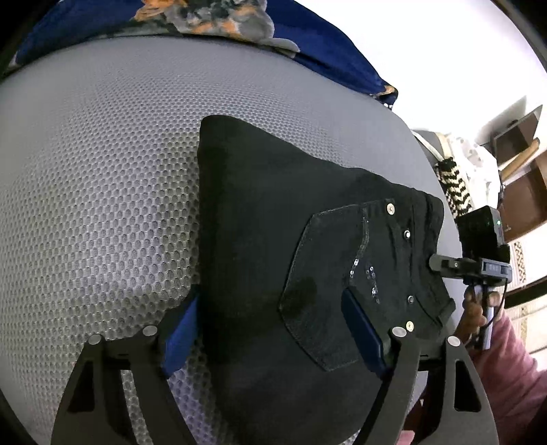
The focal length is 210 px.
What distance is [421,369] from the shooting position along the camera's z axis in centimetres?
5.6

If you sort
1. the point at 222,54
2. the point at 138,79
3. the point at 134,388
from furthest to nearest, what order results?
the point at 222,54 → the point at 138,79 → the point at 134,388

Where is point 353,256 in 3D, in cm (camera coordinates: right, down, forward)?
(5.6, 1.7, 14.2)

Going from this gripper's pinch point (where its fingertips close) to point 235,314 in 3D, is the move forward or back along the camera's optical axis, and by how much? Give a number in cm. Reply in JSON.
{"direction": "back", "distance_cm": 2.8}

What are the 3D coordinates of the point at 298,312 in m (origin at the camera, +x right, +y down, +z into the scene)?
(0.014, 0.046, 0.114)

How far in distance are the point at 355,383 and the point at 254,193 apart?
14.1cm

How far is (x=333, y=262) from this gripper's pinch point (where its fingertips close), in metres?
0.041

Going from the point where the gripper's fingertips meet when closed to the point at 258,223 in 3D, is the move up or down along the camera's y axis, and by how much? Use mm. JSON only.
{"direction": "up", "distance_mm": 39}

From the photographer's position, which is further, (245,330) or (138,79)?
(138,79)

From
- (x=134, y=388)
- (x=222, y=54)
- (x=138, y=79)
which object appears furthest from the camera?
(x=222, y=54)

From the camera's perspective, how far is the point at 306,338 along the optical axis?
0.111 m

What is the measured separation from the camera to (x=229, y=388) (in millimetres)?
89

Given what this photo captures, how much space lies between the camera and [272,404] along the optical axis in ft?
0.293

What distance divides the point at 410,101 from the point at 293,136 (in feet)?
2.200

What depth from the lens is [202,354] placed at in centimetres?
10.2

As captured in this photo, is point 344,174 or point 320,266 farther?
point 344,174

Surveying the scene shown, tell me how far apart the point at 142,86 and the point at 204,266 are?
0.191 metres

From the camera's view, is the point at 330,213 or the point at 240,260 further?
the point at 330,213

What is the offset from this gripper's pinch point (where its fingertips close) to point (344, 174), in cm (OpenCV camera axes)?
(5.4, -7.9, 2.1)

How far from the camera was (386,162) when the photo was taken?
0.301 meters

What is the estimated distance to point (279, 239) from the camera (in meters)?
0.118

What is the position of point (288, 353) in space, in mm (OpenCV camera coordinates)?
(8, 68, 105)

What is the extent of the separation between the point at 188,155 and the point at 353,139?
234 mm

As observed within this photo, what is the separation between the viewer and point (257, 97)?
20.5 centimetres

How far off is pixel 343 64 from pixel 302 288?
1.414 ft

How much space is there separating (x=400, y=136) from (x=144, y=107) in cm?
53.5

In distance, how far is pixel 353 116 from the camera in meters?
0.307
